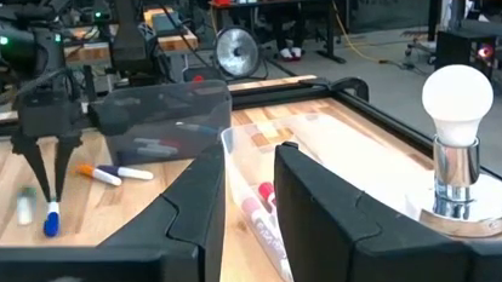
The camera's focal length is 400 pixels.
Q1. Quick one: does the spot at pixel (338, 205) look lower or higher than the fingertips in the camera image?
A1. lower

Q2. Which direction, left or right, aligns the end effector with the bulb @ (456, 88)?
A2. right

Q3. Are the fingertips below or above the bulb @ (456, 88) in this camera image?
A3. below

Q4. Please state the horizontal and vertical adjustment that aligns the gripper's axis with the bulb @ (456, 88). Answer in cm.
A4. 20.6 to the right, 6.3 down

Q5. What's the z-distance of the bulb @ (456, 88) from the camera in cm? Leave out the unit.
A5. 35.8

